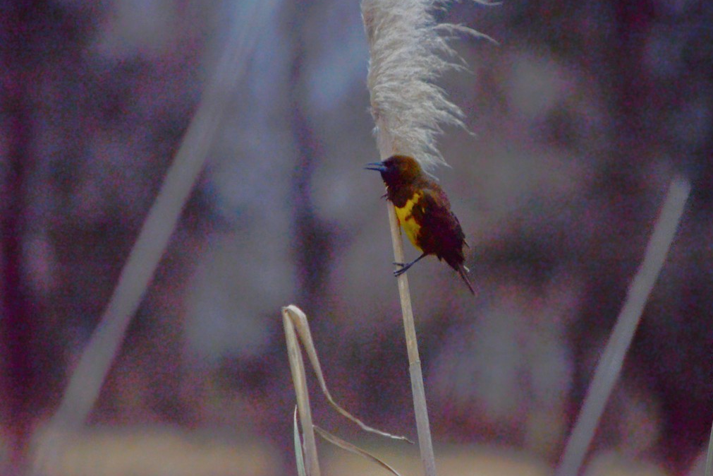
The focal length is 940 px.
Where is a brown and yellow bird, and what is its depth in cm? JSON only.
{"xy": [424, 212], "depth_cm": 123.8}
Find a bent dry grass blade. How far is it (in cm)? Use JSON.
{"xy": [310, 351], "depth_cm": 101.5}
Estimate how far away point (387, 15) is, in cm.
110.9
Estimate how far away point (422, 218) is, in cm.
124.3
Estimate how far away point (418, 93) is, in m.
1.14
